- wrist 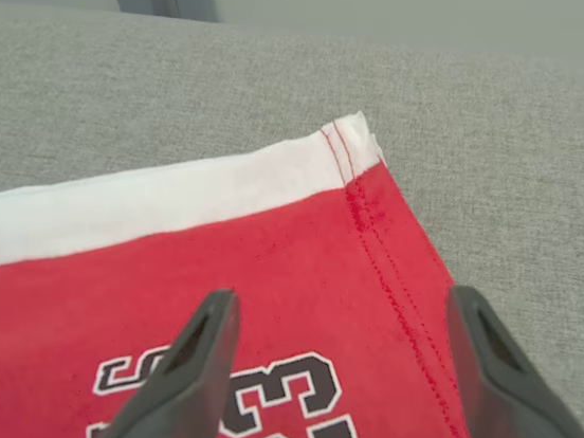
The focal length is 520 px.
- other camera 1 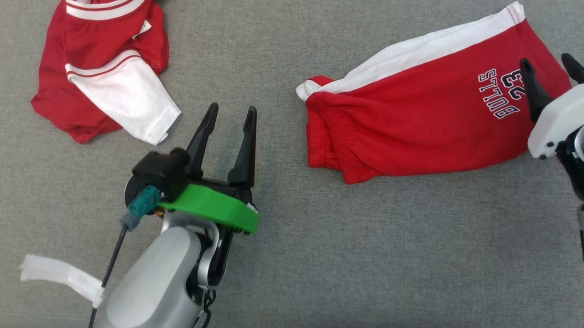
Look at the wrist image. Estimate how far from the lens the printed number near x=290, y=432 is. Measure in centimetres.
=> around 12.1 centimeters
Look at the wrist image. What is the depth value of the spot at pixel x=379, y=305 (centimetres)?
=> around 14.6 centimeters
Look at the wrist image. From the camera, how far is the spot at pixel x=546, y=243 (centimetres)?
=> around 17.4 centimeters
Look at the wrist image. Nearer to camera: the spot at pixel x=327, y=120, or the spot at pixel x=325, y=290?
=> the spot at pixel x=325, y=290
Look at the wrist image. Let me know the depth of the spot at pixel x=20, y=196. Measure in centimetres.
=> around 18.6 centimeters
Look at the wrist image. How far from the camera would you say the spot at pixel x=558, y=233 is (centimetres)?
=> around 17.7 centimeters
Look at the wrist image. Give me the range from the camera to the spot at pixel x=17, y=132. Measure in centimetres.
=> around 21.0 centimeters
